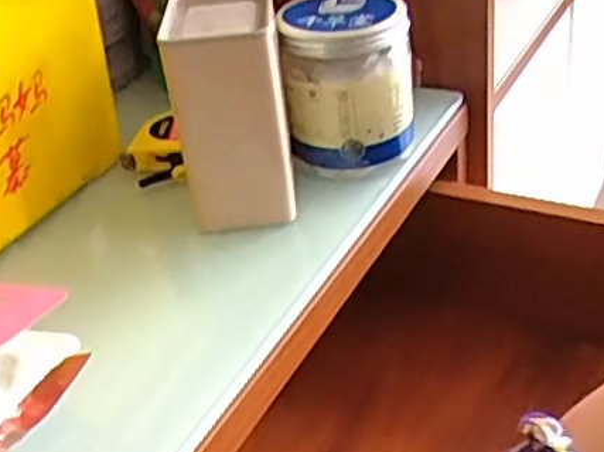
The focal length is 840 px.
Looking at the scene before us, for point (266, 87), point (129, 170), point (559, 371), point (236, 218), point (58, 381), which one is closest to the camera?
point (58, 381)

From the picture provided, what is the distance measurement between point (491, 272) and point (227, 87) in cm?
28.3

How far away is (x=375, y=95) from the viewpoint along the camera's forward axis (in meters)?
0.503

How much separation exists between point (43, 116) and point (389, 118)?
0.228 m

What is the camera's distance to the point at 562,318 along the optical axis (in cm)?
62.8

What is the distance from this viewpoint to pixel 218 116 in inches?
18.24

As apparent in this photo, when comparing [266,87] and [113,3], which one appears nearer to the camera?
[266,87]

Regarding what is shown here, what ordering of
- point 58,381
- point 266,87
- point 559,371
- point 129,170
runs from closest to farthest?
point 58,381 < point 266,87 < point 129,170 < point 559,371

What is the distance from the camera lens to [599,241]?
572mm

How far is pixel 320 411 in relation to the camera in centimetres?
57.9

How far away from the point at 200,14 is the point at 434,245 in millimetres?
264

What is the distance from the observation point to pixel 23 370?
32.9 cm

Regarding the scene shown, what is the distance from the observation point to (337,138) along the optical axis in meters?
0.524

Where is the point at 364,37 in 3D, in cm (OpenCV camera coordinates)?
(3.6, -10.9, 48.0)

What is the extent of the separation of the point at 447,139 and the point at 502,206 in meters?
0.063

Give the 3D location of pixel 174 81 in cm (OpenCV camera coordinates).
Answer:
(-6.9, -7.8, 45.8)

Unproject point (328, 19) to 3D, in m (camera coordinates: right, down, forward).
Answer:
(0.017, -0.128, 0.515)

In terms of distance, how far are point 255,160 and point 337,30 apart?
97mm

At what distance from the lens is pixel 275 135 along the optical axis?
0.471m

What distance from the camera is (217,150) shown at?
47.8 centimetres

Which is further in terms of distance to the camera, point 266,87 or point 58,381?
point 266,87

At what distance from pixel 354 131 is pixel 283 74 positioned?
57 mm

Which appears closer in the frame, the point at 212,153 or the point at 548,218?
the point at 212,153
